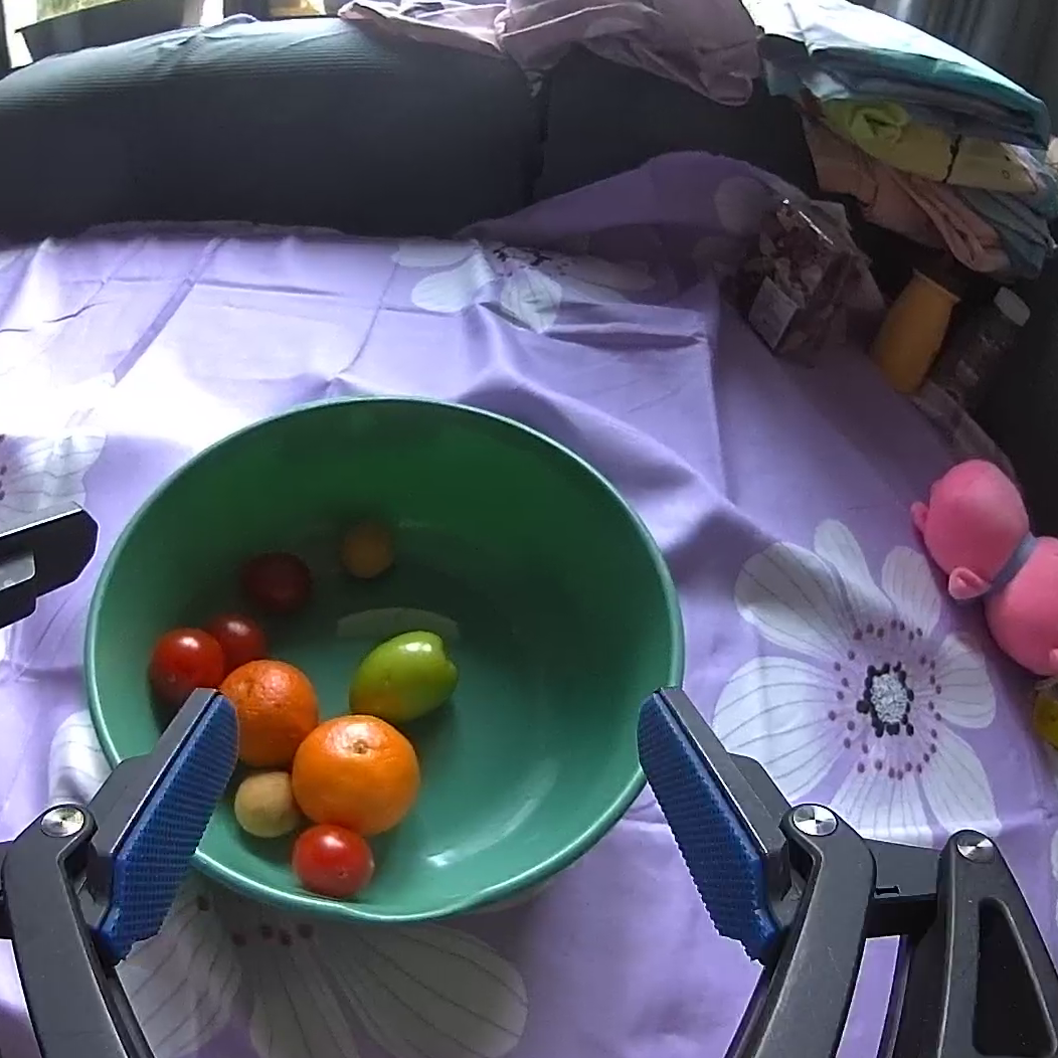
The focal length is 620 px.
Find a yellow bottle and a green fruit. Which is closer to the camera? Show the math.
Yellow bottle: at (913, 332), depth ≈ 45.4 cm
Green fruit: at (402, 676), depth ≈ 23.2 cm
Comparison: 23.2 < 45.4
Answer: green fruit
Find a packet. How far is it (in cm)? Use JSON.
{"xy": [798, 282], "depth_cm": 42.1}
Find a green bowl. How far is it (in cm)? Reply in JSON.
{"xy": [586, 543], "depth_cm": 24.5}
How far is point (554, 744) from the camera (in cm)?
23.4
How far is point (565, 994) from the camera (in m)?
0.180
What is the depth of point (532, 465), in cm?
25.5
